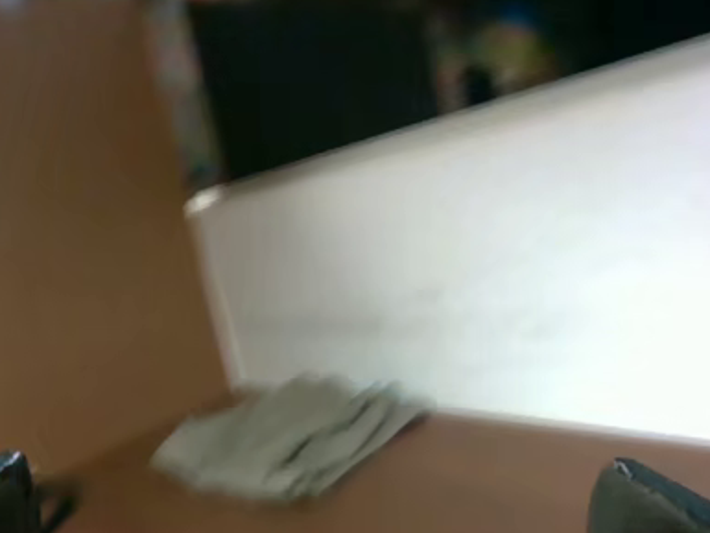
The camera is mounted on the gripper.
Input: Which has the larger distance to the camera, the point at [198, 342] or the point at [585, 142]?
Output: point at [198, 342]
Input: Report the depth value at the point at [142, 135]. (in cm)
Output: 105.0
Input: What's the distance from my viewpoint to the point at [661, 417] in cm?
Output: 65.2
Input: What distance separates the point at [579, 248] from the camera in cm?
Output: 66.6
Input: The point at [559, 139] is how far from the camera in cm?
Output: 65.1
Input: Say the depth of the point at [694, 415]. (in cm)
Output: 63.0
